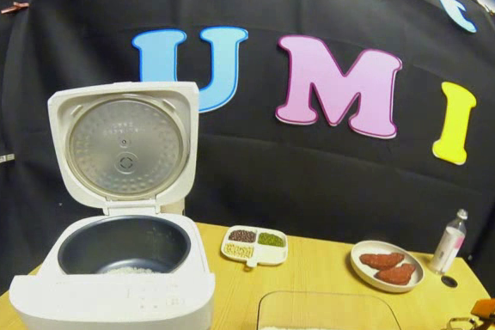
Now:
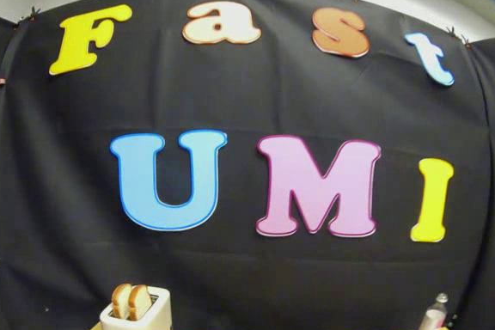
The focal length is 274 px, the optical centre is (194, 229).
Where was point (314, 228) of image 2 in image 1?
[334, 121]
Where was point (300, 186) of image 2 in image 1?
[320, 80]
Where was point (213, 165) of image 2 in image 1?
[234, 55]
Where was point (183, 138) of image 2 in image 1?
[205, 33]
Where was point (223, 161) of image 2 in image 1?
[243, 52]
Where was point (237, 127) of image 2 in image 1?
[258, 26]
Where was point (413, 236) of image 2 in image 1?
[435, 152]
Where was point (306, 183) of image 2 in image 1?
[326, 78]
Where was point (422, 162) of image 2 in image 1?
[444, 85]
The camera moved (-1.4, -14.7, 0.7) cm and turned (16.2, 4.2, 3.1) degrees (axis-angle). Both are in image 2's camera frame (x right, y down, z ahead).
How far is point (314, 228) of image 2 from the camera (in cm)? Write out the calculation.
Same point in image 1: (334, 121)
Lens distortion: too large to triangulate
Depth ~ 68.0 cm
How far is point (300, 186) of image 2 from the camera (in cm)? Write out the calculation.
Same point in image 1: (320, 80)
Lens distortion: too large to triangulate
Depth ~ 67.2 cm
